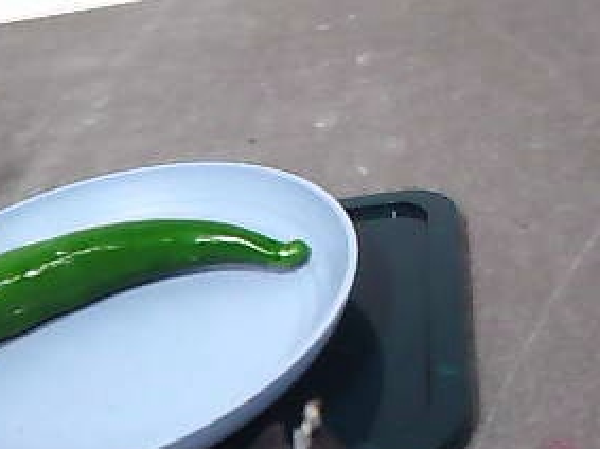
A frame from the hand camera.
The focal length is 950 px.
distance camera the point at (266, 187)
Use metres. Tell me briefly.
The camera sees the point at (266, 187) at a depth of 0.397 metres.
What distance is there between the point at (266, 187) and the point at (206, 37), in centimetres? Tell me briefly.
The point at (206, 37) lies at a distance from the point at (266, 187) of about 28.5 centimetres.
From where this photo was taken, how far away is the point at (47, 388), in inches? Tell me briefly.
Along the camera's viewing axis, the point at (47, 388) is 13.5 inches out.
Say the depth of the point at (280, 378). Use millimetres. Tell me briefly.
The distance from the camera to the point at (280, 378) is 288 millimetres.
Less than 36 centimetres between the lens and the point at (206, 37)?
no
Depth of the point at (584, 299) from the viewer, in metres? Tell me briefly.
Along the camera's viewing axis, the point at (584, 299) is 0.336 metres out.
